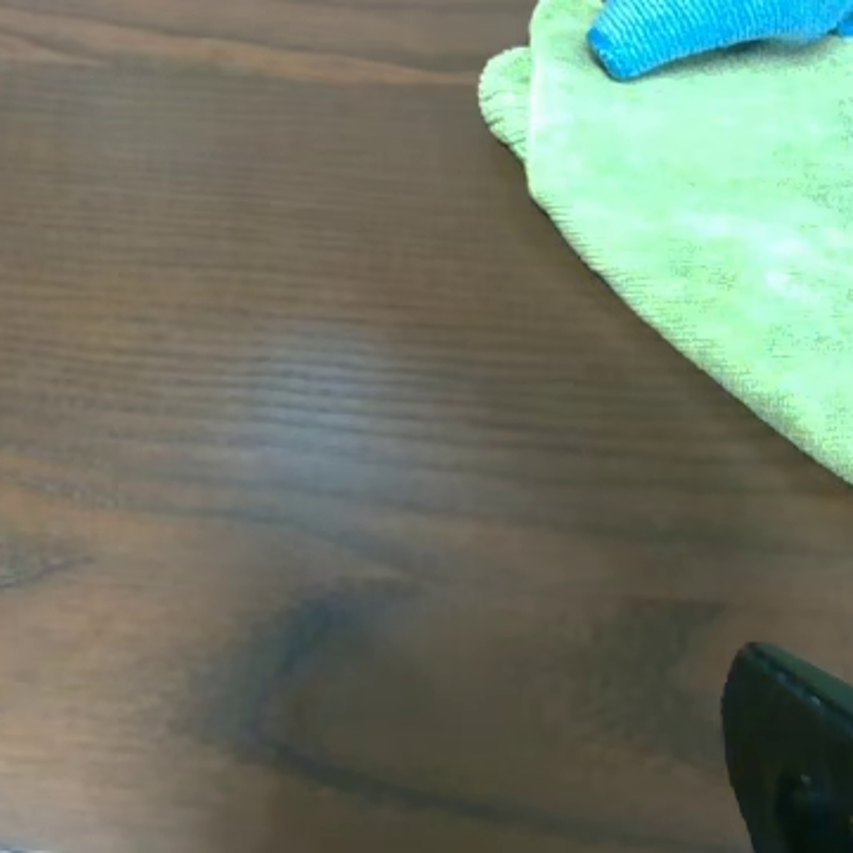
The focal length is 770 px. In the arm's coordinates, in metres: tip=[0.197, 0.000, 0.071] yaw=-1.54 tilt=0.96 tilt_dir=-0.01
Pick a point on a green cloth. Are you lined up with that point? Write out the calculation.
Green cloth: pixel (797, 261)
Spot straight below the gripper: (317, 775)
Gap right in the picture ≈ 0.136 m
Gap up in the picture ≈ 0.137 m
Picture right, in the arm's axes = (cos(yaw), sin(yaw)) = (cos(-1.54), sin(-1.54)) = (0.031, -1.000)
Picture up, in the arm's axes = (-sin(yaw), cos(yaw)) = (1.000, 0.031)
Move = gap right * picture right + gap up * picture up = 0.136 * (0.031, -1.000) + 0.137 * (1.000, 0.031) = (0.141, -0.132) m
Goal = tip + move = (0.197, 0.000) + (0.141, -0.132) = (0.338, -0.132) m
Distance to move = sqrt(0.141^2 + (-0.132)^2) = 0.193 m
Lined up (within 0.02 m)? 0.193 >= 0.02, so no
